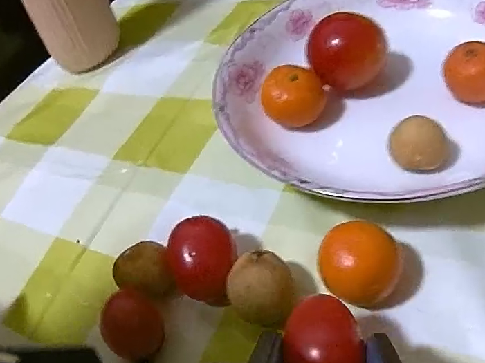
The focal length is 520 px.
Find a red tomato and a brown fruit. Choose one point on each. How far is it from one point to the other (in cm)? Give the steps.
Red tomato: at (324, 342), depth ≈ 13.8 cm
Brown fruit: at (259, 297), depth ≈ 19.3 cm
Difference in the image plane ≈ 2.4 cm
Depth difference = 19.3 - 13.8 = 5.5 cm
Distance = sqrt(difference in the image plane^2 + depth difference^2) = sqrt(2.4^2 + 5.5^2) = 6.0 cm
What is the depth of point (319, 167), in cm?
24.2
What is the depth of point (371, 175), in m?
0.235
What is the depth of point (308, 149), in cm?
25.2
